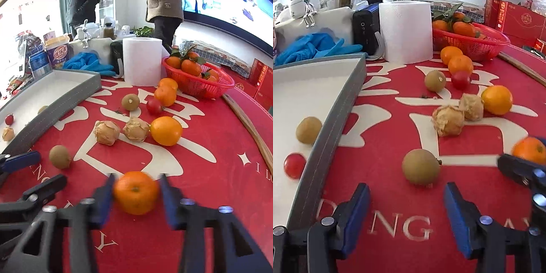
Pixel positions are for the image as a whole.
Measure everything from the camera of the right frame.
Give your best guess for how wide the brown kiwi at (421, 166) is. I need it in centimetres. Maybe 2.7 centimetres.
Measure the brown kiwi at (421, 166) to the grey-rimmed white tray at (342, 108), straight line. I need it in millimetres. It comes to 96 millimetres.
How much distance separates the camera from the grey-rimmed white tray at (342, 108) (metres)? I'd say 0.158 metres.
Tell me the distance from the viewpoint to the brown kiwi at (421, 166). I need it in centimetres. Roughly 11.6 centimetres from the viewpoint.
